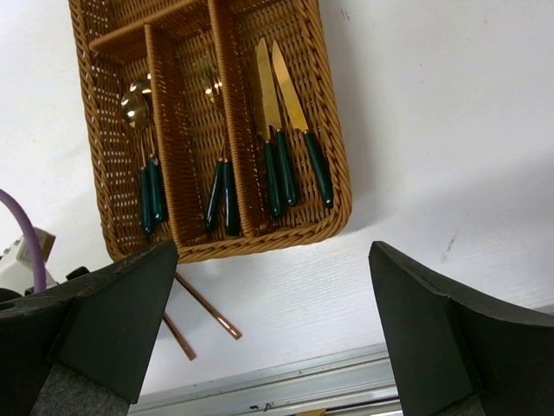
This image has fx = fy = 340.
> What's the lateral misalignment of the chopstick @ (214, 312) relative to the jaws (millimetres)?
left 81 millimeters
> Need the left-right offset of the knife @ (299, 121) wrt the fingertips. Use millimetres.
right 20 millimeters
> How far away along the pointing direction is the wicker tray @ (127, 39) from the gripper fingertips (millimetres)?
around 320 millimeters
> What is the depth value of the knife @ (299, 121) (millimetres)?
around 361 millimeters
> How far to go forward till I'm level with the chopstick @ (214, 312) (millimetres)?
around 85 millimeters
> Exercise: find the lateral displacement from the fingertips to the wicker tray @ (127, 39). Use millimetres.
left 181 millimeters
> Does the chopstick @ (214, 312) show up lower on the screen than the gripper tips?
yes
